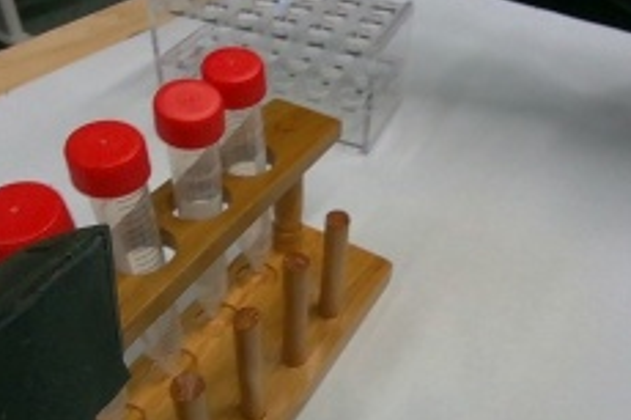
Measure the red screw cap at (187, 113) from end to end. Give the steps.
Real span ≈ 1.9 cm
Edge pixels: (155, 113), (223, 113)
Span in the image = 223 - 155 = 68 px
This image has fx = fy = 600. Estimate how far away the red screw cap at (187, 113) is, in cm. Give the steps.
Depth = focal length * real span / span in the image = 600 * 1.9 / 68 = 16.8 cm
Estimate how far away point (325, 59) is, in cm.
35.4
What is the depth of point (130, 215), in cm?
16.7
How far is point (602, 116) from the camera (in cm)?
44.0
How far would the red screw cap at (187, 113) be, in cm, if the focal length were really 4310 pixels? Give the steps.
Depth = focal length * real span / span in the image = 4310 * 1.9 / 68 = 120.4 cm
